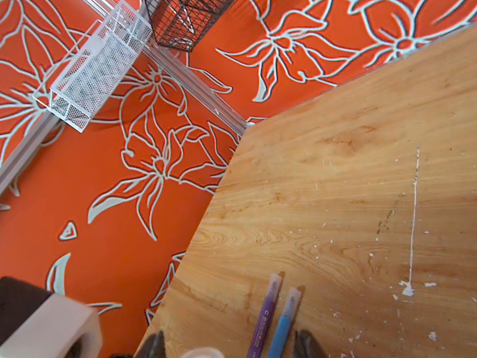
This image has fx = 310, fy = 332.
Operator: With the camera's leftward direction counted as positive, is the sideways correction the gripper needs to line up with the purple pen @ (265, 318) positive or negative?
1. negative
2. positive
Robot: 1
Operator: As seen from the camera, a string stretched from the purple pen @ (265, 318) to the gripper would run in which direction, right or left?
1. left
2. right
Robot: 1
